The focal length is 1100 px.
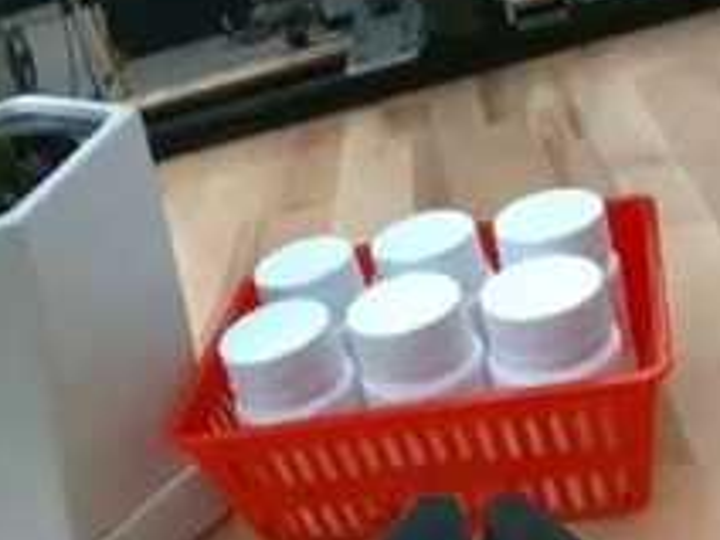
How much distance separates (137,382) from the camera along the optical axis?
36.8 cm

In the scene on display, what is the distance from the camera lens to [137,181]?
1.205 ft

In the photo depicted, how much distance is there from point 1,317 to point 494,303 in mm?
150

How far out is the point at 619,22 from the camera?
753 millimetres

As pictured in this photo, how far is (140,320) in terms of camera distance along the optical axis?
36.8 cm

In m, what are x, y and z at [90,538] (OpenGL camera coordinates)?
(-0.091, -0.091, -0.367)

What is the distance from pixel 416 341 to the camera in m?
0.35

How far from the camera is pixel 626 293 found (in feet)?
1.25

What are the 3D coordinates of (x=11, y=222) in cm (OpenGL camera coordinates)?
(-9.9, 1.3, -31.5)

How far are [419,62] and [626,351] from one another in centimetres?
45.1

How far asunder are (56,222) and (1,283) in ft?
0.08

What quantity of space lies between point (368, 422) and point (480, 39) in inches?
18.75

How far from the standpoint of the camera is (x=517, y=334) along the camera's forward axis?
340 mm

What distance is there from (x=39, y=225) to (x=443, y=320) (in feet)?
0.41

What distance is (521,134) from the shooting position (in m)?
0.66

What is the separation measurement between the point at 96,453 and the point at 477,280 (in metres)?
0.14

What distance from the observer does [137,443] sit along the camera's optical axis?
1.220 ft

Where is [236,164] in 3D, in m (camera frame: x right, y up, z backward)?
(-0.083, 0.070, -0.752)
